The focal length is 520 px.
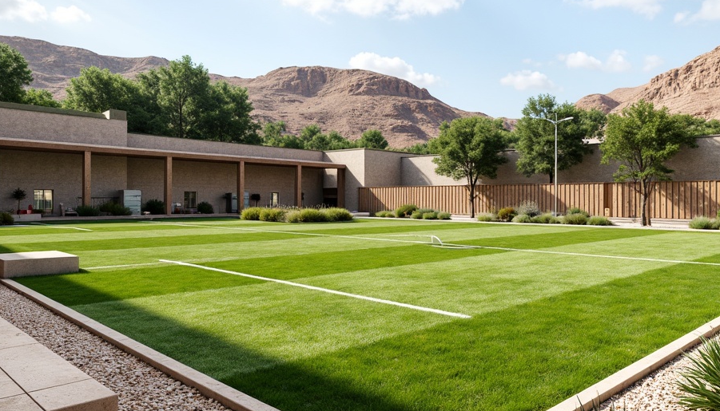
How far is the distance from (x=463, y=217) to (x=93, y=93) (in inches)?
1920

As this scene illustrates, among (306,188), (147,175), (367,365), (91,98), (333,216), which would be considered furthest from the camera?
(91,98)

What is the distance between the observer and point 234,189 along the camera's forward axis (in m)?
47.2

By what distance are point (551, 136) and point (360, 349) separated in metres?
39.2

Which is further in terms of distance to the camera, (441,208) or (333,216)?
(441,208)

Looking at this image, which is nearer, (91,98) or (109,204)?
(109,204)

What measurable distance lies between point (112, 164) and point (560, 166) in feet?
115

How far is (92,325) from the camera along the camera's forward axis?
695cm

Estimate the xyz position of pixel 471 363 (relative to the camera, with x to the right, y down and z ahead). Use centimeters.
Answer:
(113, 159, 523)

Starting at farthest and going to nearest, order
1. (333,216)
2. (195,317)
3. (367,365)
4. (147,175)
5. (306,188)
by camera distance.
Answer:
(306,188) → (147,175) → (333,216) → (195,317) → (367,365)

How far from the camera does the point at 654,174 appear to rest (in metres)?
32.7

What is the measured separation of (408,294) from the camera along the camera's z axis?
28.9 feet

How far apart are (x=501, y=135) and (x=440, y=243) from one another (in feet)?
99.2

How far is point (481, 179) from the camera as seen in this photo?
46672mm

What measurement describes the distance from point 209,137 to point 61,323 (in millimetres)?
65093

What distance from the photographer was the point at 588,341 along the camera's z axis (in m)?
5.89

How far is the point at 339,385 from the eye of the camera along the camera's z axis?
4745 mm

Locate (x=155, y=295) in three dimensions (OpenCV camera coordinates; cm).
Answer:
(-339, 149, 894)

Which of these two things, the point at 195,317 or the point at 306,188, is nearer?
the point at 195,317

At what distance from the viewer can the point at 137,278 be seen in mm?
10633

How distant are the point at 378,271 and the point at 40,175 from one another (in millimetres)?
34189

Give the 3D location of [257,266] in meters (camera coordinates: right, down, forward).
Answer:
(-2.38, 1.41, 12.43)

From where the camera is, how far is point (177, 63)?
66.9 metres
